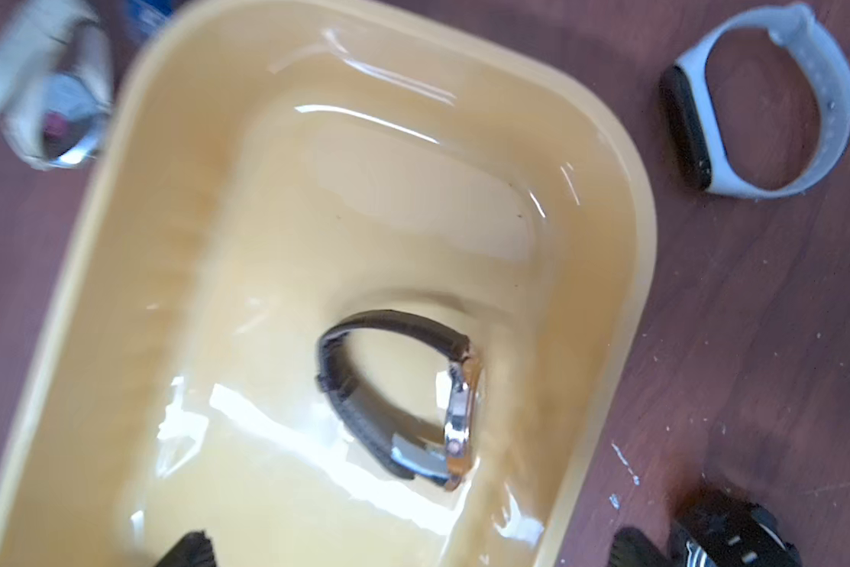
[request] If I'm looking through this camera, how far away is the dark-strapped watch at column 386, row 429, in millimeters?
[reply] Looking through the camera, the dark-strapped watch at column 386, row 429 is about 199 mm away.
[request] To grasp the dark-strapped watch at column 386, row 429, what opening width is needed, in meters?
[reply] The real-world width of the dark-strapped watch at column 386, row 429 is close to 0.058 m.
